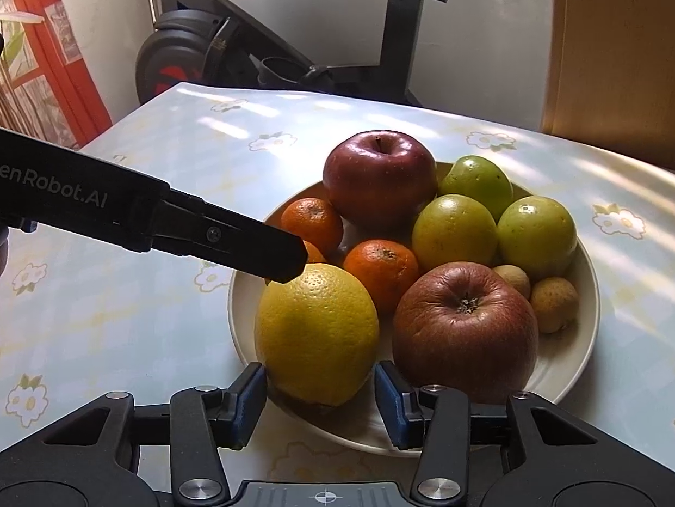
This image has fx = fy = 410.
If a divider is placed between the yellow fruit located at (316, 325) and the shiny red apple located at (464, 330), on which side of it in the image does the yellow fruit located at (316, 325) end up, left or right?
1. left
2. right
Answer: 1
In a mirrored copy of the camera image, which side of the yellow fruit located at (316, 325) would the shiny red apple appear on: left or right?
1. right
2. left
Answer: 2
